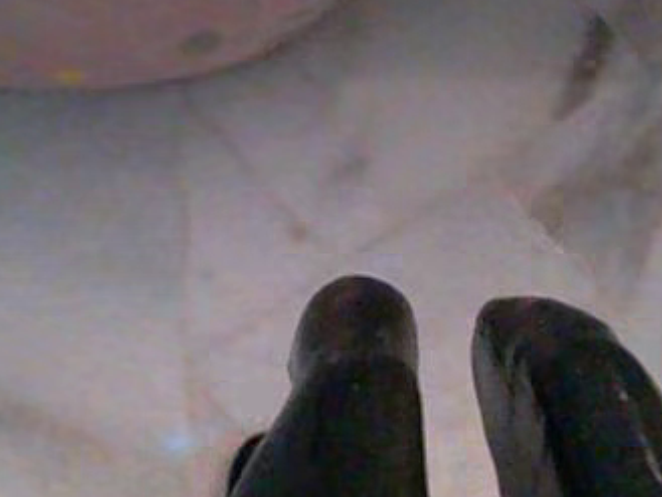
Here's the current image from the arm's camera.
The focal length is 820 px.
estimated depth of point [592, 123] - 0.672 meters
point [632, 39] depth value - 0.695 meters
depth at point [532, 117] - 0.672 meters
